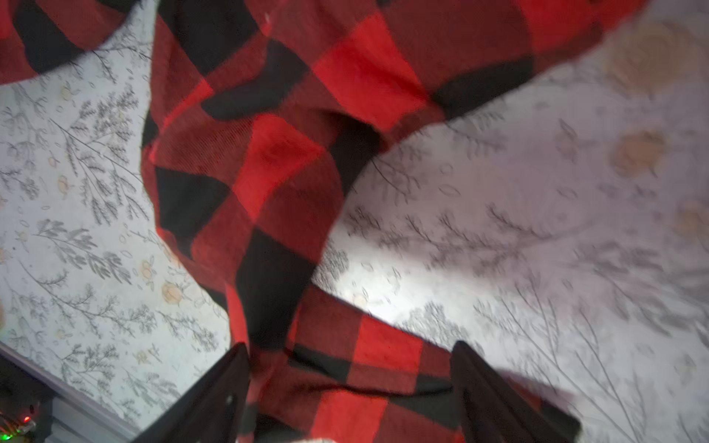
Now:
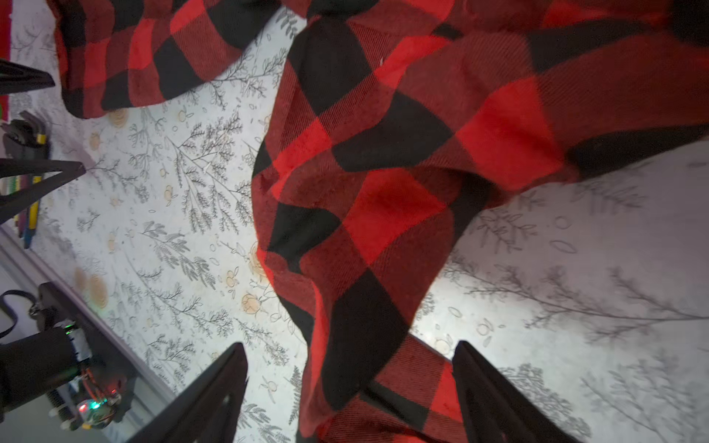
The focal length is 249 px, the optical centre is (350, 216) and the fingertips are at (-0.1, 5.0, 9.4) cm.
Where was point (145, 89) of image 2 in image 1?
[10, 62]
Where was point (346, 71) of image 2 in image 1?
[231, 28]
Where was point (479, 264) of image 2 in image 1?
[383, 217]
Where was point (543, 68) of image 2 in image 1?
[387, 4]
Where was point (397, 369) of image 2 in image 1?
[320, 329]
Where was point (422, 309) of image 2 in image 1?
[337, 268]
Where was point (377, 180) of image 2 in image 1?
[260, 134]
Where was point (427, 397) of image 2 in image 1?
[349, 350]
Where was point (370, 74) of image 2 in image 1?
[257, 31]
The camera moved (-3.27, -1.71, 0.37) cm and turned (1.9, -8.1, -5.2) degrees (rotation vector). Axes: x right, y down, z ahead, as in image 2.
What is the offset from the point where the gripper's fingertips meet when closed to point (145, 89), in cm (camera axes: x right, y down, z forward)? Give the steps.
Match in image 1: (10, 62)
Lens distortion: small
With the camera's turn undone = (10, 62) rotated by (-1.9, 8.1, 5.2) degrees = (111, 72)
Disparity in x = 111 − 145 = -34 px
Pixels from centre = 111 − 350 = -239 px
Depth = (focal length × move right − pixels from centre × move ahead) / disparity = (249 × (-3.27) − (-239) × 0.37) / (-34) = (-814.23 − (-88.43)) / (-34) = -725.8 / (-34) = 21.3 cm
Right of the camera ≈ -17.6 cm
Down from the camera ≈ -10.2 cm
From the fingertips = (right, down, depth) − fingertips = (-17.6, -10.2, 21.3) − (-0.1, 5.0, 9.4) = (-17.5, -15.2, 11.9) cm
Between the fingers? no
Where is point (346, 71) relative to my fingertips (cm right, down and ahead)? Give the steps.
Match in image 1: (231, 28)
Lens distortion: small
With the camera's turn undone = (231, 28) rotated by (-1.9, 8.1, 5.2) degrees = (289, 42)
Disparity in x = 289 − 346 = -57 px
Pixels from centre = 289 − 350 = -61 px
Depth = (focal length × move right − pixels from centre × move ahead) / disparity = (249 × (-3.27) − (-61) × 0.37) / (-57) = (-814.23 − (-22.57)) / (-57) = -791.66 / (-57) = 13.9 cm
Right of the camera ≈ -0.3 cm
Down from the camera ≈ -7.5 cm
From the fingertips = (right, down, depth) − fingertips = (-0.3, -7.5, 13.9) − (-0.1, 5.0, 9.4) = (-0.2, -12.5, 4.5) cm
Between the fingers? no
